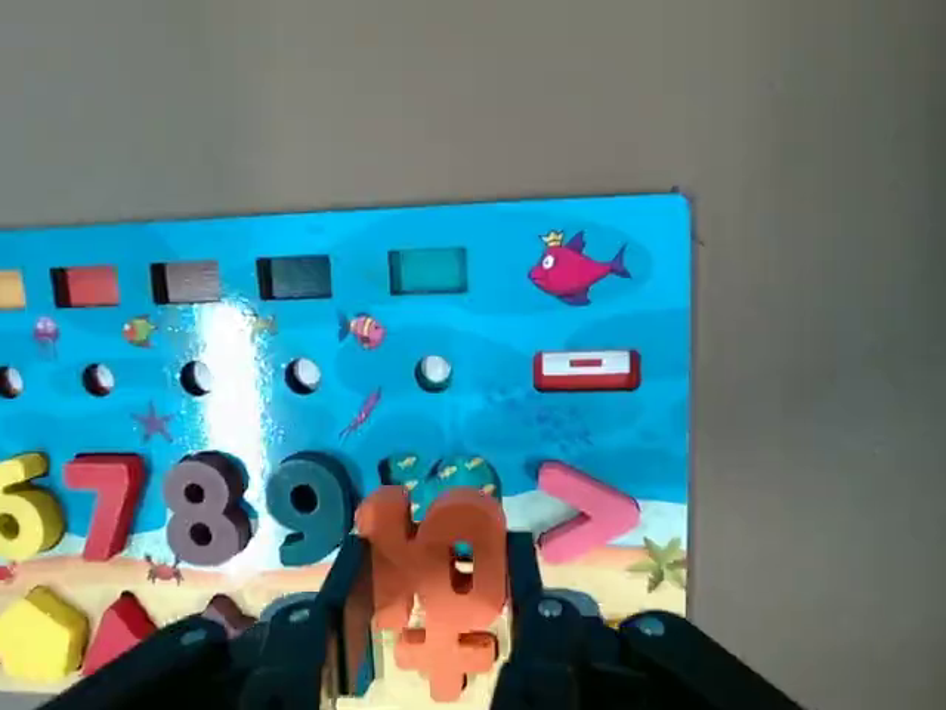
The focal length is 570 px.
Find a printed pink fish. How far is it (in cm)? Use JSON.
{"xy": [362, 326], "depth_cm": 18.8}
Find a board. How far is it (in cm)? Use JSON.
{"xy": [218, 380], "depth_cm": 19.7}
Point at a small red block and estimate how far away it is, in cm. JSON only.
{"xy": [126, 624], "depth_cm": 21.1}
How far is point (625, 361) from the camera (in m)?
0.179
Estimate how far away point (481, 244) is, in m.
0.179
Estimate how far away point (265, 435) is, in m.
0.198
